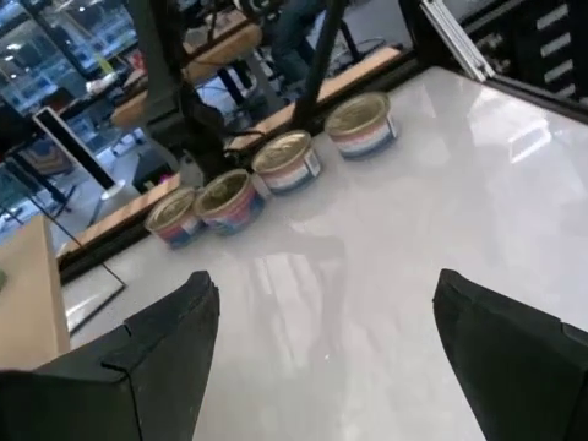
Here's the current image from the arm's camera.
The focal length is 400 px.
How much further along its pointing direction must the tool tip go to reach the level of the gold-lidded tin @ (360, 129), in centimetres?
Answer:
37.7 cm
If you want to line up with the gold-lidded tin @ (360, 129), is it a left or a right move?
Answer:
Right
